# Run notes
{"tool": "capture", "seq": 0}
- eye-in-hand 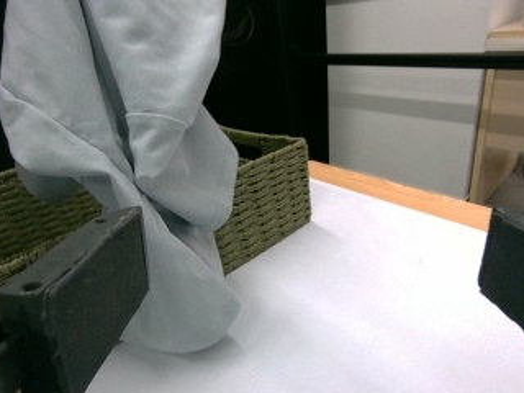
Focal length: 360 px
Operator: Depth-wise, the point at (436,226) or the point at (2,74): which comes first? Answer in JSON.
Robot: {"answer": "point at (2,74)"}
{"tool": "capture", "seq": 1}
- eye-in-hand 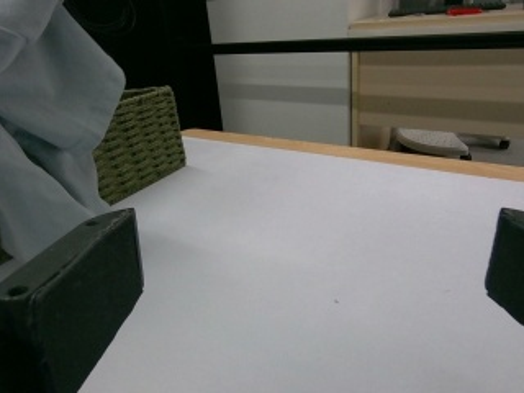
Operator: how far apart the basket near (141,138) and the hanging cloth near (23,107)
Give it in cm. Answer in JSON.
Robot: {"answer_cm": 19.0}
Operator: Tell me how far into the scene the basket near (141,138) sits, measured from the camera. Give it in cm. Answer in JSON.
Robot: {"answer_cm": 48.0}
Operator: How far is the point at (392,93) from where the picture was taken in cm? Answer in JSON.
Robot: {"answer_cm": 147.5}
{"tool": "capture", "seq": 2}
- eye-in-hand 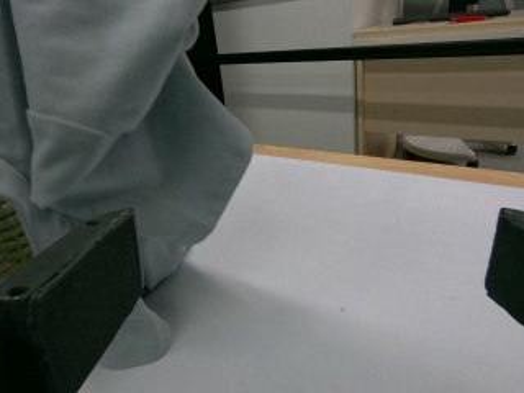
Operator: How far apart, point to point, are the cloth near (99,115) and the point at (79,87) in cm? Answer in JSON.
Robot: {"answer_cm": 1.5}
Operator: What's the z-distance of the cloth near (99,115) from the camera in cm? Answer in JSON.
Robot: {"answer_cm": 16.7}
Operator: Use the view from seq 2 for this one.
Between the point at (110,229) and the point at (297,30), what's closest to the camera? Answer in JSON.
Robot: {"answer": "point at (110,229)"}
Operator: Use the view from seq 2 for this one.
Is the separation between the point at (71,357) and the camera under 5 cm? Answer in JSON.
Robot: {"answer": false}
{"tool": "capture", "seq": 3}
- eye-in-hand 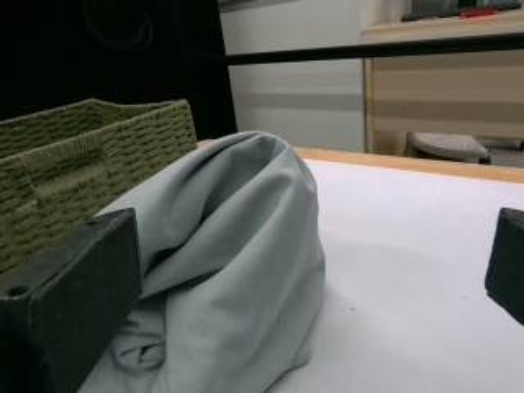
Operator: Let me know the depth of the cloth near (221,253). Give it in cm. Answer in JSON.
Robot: {"answer_cm": 22.5}
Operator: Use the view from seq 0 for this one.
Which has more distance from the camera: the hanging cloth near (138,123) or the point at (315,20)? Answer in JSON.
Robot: {"answer": "point at (315,20)"}
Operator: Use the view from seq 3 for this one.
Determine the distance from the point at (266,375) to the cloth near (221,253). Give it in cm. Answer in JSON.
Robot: {"answer_cm": 8.4}
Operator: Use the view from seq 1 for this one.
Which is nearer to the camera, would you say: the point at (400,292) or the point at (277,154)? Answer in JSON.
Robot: {"answer": "point at (400,292)"}
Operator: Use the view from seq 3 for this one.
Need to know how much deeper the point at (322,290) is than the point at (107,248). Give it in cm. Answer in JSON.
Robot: {"answer_cm": 19.8}
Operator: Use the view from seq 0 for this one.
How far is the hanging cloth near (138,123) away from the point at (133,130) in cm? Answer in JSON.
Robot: {"answer_cm": 0.5}
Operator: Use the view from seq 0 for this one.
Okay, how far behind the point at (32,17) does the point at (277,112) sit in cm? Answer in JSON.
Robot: {"answer_cm": 152.5}
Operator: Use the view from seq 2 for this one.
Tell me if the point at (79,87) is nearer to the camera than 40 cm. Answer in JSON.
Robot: {"answer": true}
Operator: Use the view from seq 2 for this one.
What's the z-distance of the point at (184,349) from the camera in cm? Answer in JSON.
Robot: {"answer_cm": 26.1}
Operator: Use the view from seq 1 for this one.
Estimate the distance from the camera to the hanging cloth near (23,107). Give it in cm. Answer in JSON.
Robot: {"answer_cm": 29.3}
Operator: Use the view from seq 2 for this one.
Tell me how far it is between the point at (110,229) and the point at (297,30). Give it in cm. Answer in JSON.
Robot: {"answer_cm": 165.7}
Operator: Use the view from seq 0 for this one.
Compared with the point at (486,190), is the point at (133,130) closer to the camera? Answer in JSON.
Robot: {"answer": true}
